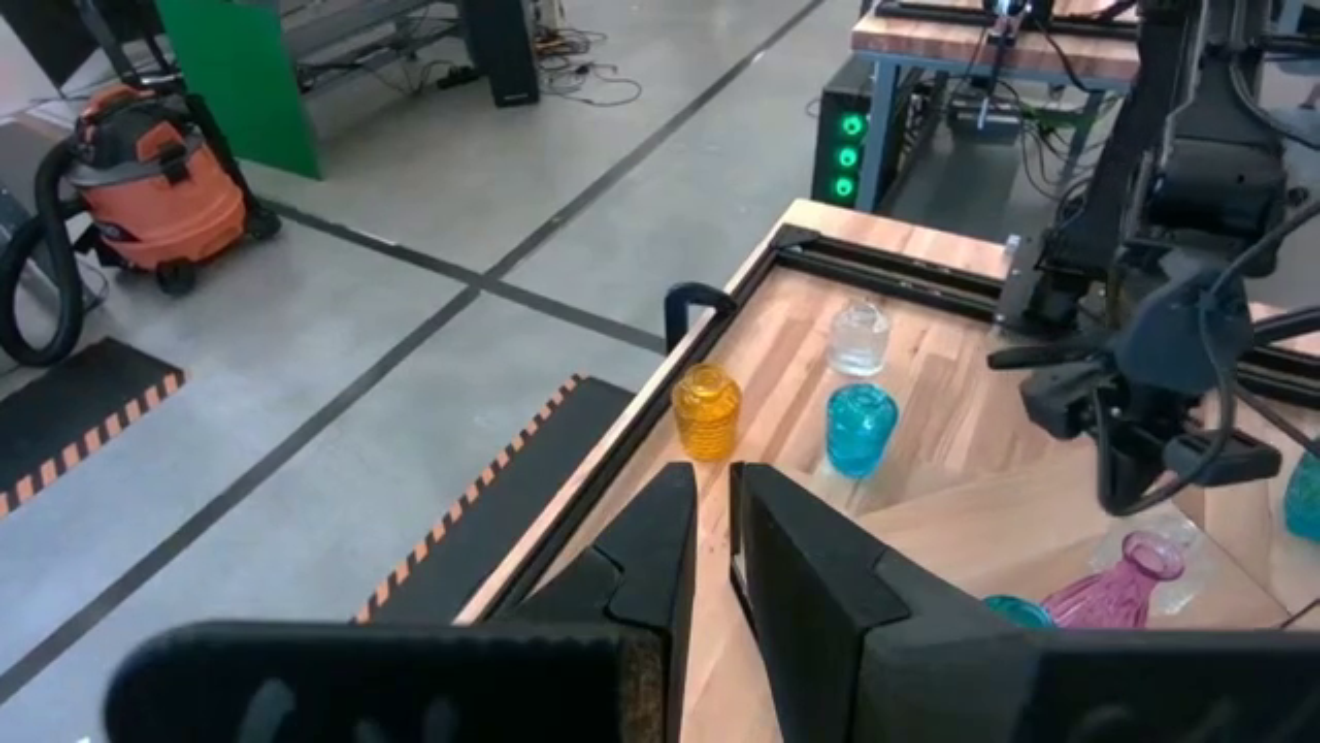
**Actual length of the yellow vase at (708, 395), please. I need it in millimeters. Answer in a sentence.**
The maximum extent of the yellow vase at (708, 395) is roughly 105 millimeters.

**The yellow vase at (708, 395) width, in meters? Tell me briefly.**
The yellow vase at (708, 395) measures 0.066 meters across.

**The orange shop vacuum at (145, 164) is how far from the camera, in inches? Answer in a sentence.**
Looking through the camera, the orange shop vacuum at (145, 164) is about 92.8 inches away.

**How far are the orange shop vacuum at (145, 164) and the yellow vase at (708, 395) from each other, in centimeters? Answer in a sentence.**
As the crow flies, the orange shop vacuum at (145, 164) to the yellow vase at (708, 395) is 264.8 centimeters.

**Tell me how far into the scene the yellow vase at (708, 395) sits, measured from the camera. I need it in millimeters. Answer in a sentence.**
The yellow vase at (708, 395) has a depth from the camera of 679 millimeters.

